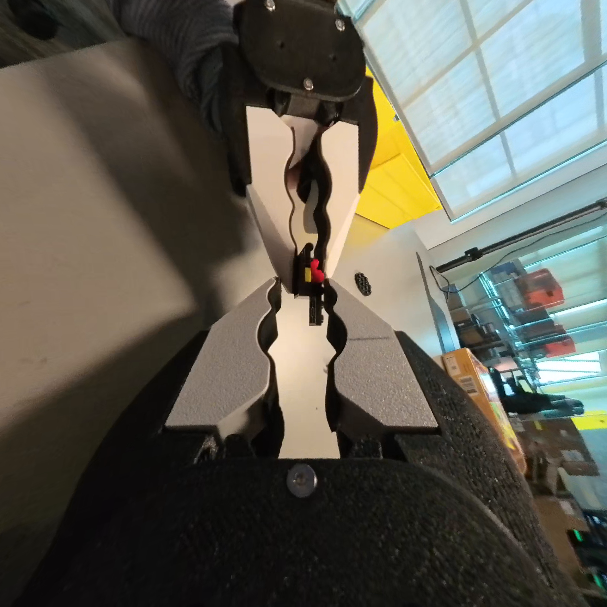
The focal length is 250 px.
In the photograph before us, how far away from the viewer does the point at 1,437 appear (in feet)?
0.25

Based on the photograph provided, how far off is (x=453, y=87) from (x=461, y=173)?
0.83 m

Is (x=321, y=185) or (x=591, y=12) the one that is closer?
(x=321, y=185)

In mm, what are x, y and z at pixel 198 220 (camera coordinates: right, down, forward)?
(-68, -53, 164)

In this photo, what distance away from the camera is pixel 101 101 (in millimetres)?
144

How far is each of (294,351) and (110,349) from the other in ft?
0.36

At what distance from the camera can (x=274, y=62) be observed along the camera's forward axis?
0.13 meters

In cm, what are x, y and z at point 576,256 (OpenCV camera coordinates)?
(376.5, -64.7, 350.9)

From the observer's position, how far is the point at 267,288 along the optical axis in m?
0.12

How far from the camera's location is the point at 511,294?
119.90 inches

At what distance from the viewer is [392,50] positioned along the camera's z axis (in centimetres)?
209.5

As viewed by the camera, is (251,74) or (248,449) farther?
(251,74)

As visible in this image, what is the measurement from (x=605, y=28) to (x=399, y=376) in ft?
11.74

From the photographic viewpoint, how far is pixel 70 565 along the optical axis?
43 mm

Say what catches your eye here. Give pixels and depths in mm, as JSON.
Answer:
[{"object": "assembly", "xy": [309, 276], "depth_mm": 142}]

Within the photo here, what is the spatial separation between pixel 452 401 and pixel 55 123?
202 mm

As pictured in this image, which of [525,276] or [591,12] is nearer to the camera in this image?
[591,12]

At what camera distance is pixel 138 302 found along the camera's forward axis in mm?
119
